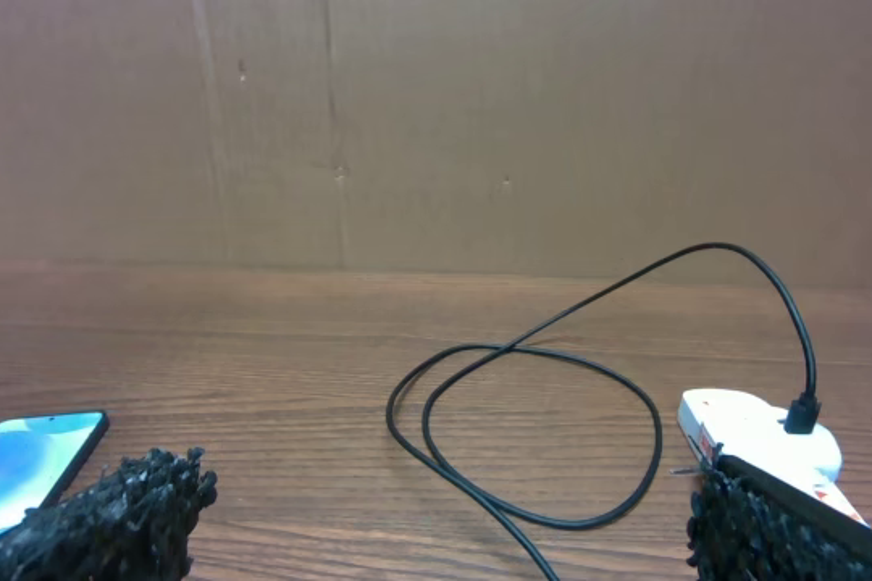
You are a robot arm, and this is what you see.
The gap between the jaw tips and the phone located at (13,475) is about 0.367m.
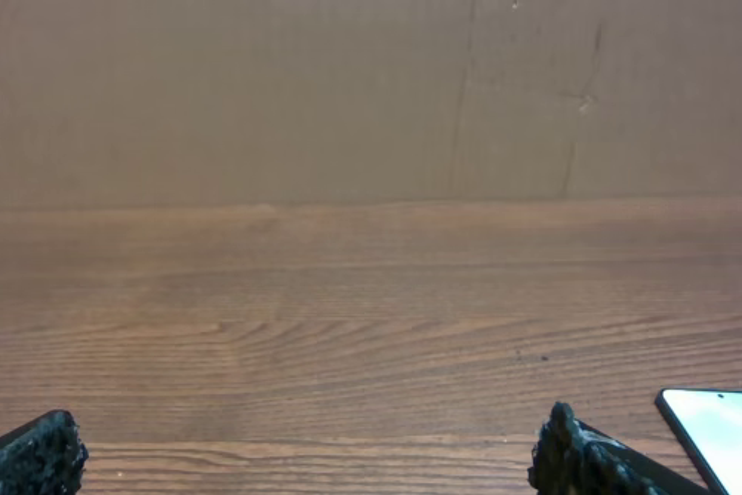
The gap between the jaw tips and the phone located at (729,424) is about 0.323m.
